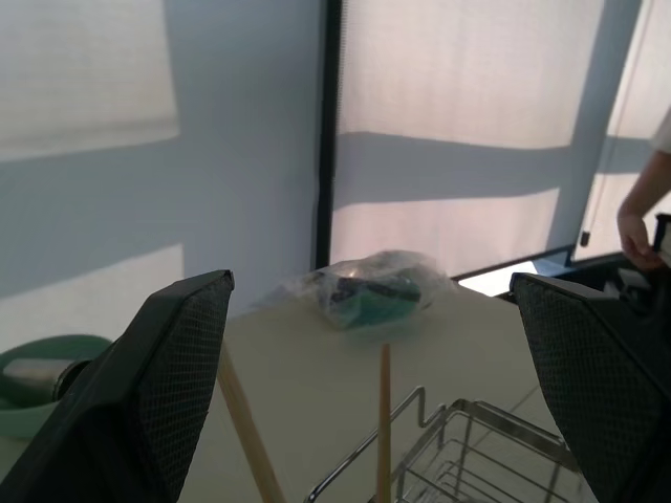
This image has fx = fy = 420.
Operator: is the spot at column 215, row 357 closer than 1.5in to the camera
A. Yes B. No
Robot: B
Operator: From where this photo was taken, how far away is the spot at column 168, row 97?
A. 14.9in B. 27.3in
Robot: B
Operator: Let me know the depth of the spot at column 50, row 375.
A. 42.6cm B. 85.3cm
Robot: A
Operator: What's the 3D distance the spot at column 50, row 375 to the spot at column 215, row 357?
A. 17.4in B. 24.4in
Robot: A
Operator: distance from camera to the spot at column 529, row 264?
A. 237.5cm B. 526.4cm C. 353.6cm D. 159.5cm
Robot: D
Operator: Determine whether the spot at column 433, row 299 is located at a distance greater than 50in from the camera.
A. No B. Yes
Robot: A
